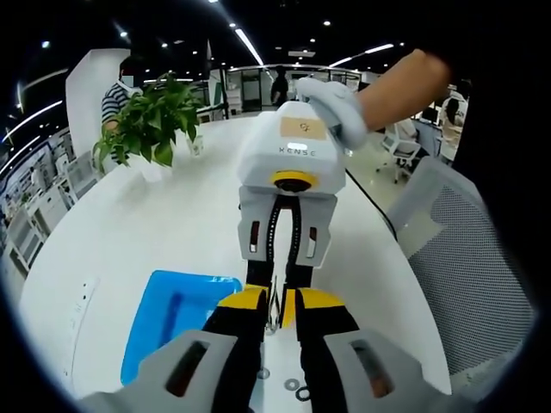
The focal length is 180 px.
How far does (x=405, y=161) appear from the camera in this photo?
6.546 feet

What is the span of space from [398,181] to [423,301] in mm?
2380

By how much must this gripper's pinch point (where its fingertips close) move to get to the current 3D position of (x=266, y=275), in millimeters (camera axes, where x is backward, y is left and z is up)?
(-32, 15, 0)

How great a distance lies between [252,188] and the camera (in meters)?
0.147

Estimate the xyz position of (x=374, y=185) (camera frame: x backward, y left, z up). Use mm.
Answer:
(-1991, -1146, 267)

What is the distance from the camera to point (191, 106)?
1.419 ft

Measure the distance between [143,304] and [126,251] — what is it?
0.652 ft

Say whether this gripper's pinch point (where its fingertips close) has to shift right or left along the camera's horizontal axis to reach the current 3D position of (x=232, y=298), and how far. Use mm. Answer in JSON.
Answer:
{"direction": "left", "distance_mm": 29}

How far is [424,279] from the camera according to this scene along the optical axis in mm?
229

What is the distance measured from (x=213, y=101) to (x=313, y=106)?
1881mm

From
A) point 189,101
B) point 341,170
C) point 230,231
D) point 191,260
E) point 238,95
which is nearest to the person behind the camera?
point 341,170

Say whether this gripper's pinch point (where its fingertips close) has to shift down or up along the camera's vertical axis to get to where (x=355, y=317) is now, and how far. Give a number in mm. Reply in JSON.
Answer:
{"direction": "down", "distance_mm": 80}

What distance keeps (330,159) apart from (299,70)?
21.240 ft

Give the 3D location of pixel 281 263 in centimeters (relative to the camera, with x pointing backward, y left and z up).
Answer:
(-26.3, -0.2, -8.4)

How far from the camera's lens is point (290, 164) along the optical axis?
94 millimetres

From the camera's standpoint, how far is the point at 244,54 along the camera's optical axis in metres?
3.814

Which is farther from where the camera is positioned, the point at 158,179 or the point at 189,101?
the point at 158,179

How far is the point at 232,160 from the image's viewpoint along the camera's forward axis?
1.999ft

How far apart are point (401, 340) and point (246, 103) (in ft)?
21.141

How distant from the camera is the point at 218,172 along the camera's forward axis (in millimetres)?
533

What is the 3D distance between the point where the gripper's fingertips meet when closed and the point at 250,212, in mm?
72

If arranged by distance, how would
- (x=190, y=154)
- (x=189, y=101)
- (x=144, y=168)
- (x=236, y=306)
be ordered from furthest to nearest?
(x=190, y=154) → (x=144, y=168) → (x=189, y=101) → (x=236, y=306)

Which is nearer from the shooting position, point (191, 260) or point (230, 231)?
point (191, 260)

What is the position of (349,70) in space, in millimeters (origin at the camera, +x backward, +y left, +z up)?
(-4487, -2354, 4565)

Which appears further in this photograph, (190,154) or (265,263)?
(190,154)

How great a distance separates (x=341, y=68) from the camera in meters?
4.491

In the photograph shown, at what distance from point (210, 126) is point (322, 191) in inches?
57.41
